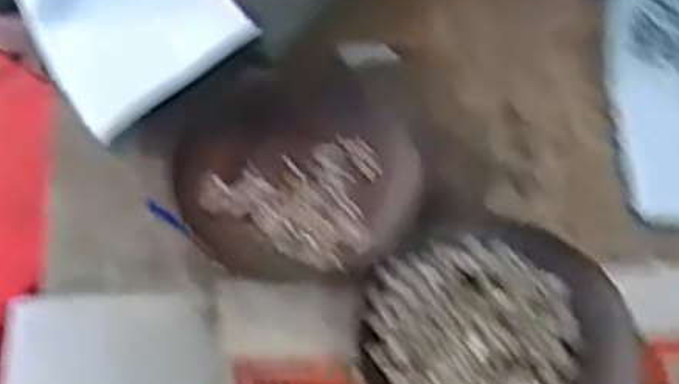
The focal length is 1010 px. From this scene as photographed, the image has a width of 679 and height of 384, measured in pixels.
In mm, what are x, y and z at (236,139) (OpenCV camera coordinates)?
(-49, -25, 479)

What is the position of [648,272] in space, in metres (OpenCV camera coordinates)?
(0.143, 0.037, 0.477)

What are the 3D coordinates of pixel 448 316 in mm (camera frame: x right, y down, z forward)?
(47, 53, 440)

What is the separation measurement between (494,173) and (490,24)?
11.7 centimetres

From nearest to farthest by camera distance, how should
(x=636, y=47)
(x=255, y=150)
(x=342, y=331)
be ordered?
1. (x=342, y=331)
2. (x=255, y=150)
3. (x=636, y=47)

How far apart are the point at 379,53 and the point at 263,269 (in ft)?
0.479

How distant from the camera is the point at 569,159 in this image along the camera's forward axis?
0.510m

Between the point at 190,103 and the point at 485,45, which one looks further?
the point at 485,45

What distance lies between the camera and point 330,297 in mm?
440

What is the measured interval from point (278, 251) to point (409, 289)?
60mm

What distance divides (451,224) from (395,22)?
0.145 meters

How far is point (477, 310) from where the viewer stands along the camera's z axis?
17.49 inches

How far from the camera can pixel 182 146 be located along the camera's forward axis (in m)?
0.475

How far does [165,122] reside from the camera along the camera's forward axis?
0.482 meters

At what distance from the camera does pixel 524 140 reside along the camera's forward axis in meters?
0.515

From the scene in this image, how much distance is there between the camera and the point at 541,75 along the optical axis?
0.539 meters

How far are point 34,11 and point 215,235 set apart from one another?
0.548 feet

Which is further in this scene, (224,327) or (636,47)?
(636,47)

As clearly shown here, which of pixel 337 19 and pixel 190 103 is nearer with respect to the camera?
pixel 190 103

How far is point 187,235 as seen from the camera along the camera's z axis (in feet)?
1.515

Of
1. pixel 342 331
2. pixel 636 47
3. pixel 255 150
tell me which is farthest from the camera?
pixel 636 47

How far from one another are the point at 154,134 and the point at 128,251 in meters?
0.060

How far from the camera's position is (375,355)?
16.72 inches
